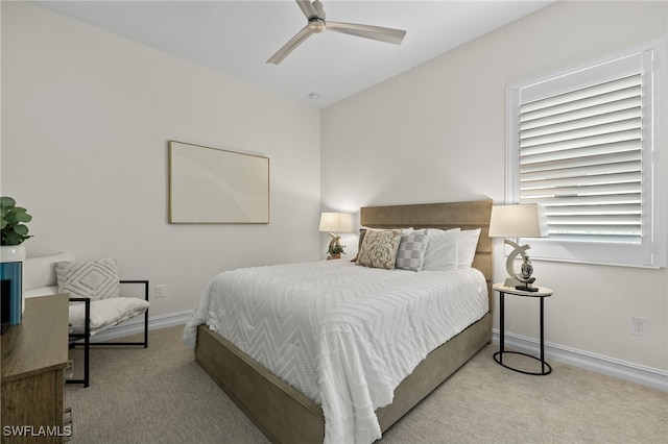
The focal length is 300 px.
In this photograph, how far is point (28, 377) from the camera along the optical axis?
0.75 metres

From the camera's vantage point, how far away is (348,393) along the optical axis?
131cm

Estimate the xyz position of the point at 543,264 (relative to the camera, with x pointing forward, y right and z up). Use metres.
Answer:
(2.58, 1.77, -0.36)

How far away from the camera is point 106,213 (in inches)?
114

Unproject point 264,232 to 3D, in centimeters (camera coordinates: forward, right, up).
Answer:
(410, -94, -15)

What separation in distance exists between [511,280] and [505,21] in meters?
2.30

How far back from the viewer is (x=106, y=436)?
1587 millimetres

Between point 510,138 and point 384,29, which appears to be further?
point 510,138

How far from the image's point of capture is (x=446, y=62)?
127 inches

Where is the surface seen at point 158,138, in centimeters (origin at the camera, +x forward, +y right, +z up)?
(320, -185, 88)

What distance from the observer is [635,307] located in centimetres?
215

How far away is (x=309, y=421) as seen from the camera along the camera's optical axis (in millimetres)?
1325

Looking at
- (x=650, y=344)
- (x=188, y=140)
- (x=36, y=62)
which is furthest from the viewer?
(x=188, y=140)

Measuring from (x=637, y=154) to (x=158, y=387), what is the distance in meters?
3.70

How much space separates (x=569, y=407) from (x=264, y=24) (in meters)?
3.70

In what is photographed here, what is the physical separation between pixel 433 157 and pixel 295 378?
271cm

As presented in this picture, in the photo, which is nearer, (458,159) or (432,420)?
(432,420)

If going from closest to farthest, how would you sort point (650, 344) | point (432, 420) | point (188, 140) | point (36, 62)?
1. point (432, 420)
2. point (650, 344)
3. point (36, 62)
4. point (188, 140)

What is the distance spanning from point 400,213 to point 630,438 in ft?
8.10

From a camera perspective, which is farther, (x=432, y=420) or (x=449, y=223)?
(x=449, y=223)

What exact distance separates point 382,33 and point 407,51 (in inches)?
45.6

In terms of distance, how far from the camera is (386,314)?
1570 mm

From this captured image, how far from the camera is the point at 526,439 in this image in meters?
1.56
